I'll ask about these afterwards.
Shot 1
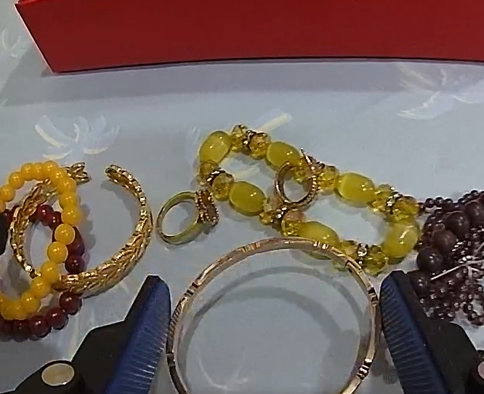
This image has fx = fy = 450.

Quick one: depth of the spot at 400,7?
165mm.
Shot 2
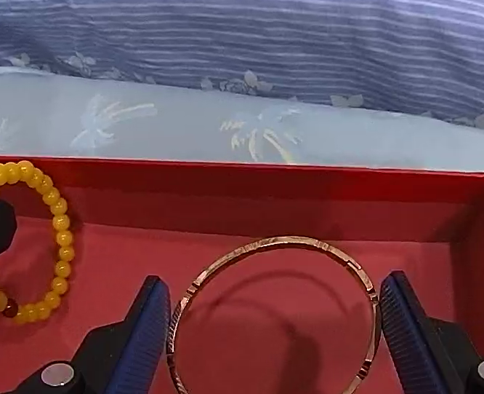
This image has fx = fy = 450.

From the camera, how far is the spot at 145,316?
104mm.
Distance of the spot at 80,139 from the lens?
232mm.
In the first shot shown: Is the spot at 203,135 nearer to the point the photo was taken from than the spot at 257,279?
No.
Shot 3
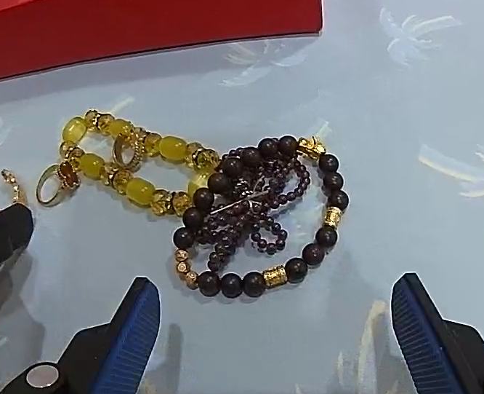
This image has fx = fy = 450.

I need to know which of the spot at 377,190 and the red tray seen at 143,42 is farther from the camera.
The red tray seen at 143,42.
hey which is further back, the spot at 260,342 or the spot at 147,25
The spot at 147,25.
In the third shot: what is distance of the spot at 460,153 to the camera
171mm.
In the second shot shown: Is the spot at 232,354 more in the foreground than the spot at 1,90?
Yes.
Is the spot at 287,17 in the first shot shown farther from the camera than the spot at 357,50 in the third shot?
No.
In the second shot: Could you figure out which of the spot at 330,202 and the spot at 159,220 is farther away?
The spot at 159,220.
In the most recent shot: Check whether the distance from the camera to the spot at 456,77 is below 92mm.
No.
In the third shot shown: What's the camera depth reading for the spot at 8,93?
250mm.
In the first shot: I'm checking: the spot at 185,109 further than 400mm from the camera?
No.
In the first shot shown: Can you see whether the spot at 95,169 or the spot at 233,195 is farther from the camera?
The spot at 95,169.
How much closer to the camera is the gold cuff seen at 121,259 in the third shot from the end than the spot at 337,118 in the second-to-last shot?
51mm.
